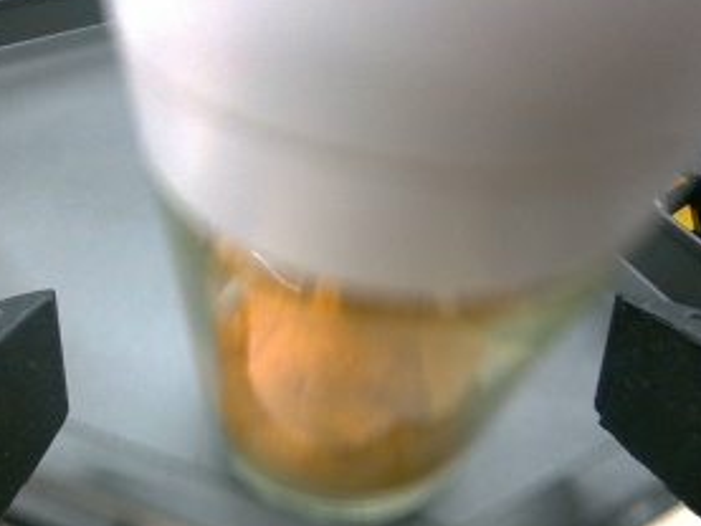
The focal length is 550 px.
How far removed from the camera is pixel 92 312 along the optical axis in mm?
182

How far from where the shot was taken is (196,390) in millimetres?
167

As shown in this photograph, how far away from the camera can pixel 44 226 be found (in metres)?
0.20

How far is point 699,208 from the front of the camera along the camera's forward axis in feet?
4.31

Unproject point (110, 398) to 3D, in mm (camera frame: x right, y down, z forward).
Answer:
(-74, 42, 161)

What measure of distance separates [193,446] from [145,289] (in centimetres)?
6.4

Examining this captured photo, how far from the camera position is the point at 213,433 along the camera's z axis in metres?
0.16

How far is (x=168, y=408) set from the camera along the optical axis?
0.16 meters

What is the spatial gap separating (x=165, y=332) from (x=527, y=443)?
12.2 centimetres

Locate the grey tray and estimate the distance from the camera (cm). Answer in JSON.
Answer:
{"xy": [56, 221], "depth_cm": 20.8}

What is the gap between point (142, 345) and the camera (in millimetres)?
176

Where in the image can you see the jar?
[350,281]

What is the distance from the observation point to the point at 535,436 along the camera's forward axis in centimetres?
18.1

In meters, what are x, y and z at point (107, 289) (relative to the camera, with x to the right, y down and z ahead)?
(-0.088, 0.010, 0.189)
